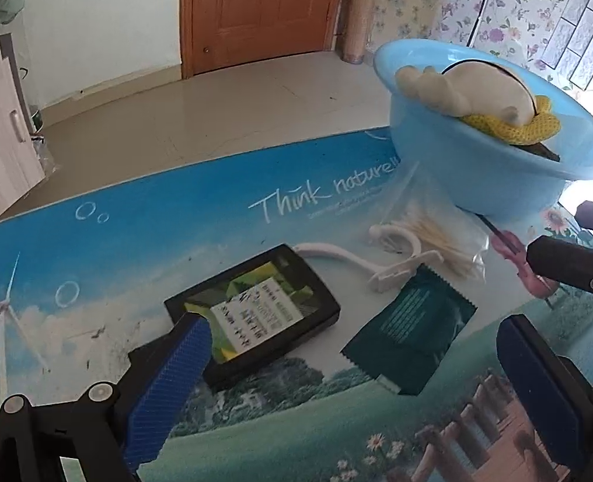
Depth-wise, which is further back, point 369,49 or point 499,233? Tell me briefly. point 369,49
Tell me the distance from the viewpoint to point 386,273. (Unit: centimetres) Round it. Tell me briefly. About 22 centimeters from the camera.
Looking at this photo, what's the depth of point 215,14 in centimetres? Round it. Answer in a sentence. The camera is 135 centimeters from point 215,14.
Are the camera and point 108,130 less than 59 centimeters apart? no
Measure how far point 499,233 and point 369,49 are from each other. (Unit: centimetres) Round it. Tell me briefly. 179 centimeters
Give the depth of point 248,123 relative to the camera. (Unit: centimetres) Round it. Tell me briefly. 131 centimeters from the camera.
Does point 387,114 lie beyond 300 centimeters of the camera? no
